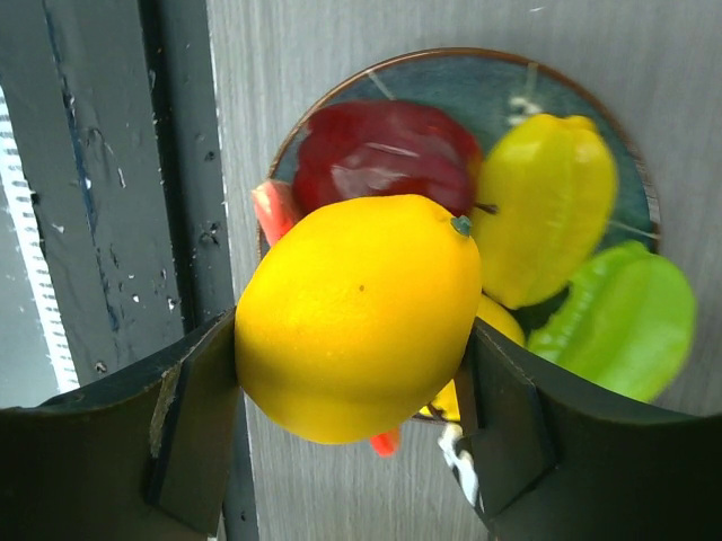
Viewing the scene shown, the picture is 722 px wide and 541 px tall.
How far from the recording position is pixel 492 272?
0.213 metres

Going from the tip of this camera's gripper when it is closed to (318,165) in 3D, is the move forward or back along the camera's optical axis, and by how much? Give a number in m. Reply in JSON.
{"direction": "forward", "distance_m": 0.037}

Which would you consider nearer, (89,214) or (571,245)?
(571,245)

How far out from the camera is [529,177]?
0.629 ft

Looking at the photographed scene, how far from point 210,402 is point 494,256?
145 millimetres

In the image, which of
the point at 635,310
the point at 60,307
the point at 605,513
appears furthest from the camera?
the point at 60,307

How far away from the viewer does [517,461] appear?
0.318 ft

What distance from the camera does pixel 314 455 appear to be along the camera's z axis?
0.346m

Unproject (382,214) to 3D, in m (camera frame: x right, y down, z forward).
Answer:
(0.006, -0.016, 0.124)

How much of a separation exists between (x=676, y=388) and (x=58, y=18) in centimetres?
43.3

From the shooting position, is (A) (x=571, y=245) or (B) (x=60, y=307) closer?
(A) (x=571, y=245)

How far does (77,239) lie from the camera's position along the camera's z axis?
31.3 centimetres

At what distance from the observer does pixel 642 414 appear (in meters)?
0.067

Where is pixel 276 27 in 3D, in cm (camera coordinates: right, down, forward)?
(-4.7, -13.3, 24.0)

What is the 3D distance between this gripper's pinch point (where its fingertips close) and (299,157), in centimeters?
8.7

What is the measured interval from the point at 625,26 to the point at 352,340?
8.25 inches

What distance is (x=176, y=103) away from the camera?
0.279 m

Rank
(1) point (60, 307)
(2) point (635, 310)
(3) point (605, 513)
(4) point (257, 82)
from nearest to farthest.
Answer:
(3) point (605, 513) < (2) point (635, 310) < (4) point (257, 82) < (1) point (60, 307)

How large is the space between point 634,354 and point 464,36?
0.568ft

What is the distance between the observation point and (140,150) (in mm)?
282

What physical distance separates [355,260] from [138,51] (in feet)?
0.772

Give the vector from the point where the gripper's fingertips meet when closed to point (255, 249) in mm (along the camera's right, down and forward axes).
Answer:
(-68, -31, 141)

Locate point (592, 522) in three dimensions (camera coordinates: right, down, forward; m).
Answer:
(0.036, 0.040, 0.069)

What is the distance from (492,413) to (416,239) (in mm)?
50

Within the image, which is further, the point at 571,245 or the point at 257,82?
the point at 257,82

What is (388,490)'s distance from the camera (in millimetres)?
343

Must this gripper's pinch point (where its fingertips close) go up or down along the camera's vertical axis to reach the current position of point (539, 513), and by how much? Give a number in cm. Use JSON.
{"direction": "down", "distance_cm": 3.0}
